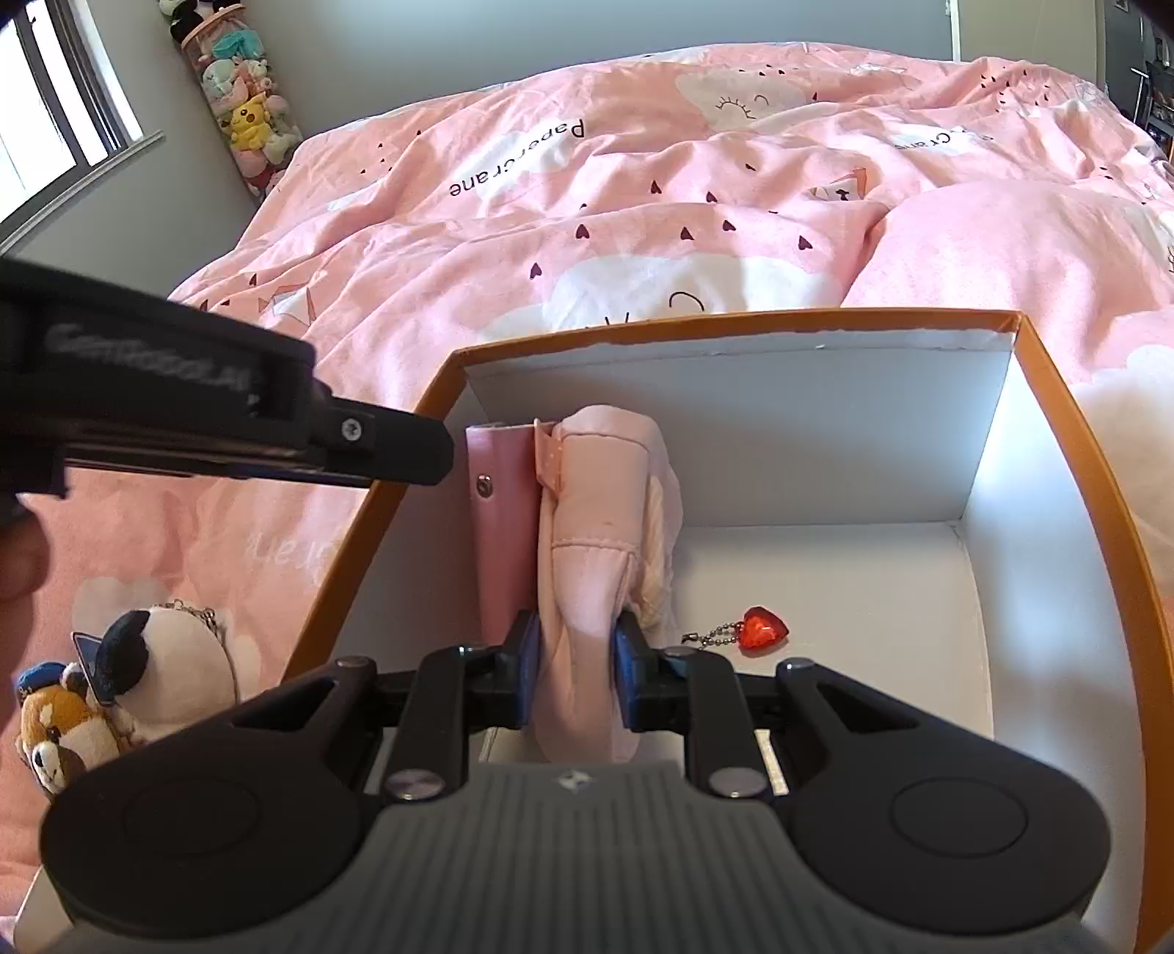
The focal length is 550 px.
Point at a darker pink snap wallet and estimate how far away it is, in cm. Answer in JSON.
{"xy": [503, 529], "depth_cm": 14.3}
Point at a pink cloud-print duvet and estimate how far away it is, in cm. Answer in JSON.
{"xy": [661, 221], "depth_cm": 38.2}
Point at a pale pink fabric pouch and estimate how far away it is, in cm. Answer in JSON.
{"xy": [595, 544], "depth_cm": 13.7}
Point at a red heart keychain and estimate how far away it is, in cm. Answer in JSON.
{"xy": [764, 630], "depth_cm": 21.4}
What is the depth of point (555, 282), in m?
0.357
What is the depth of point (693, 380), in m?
0.198
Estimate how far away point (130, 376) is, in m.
0.057
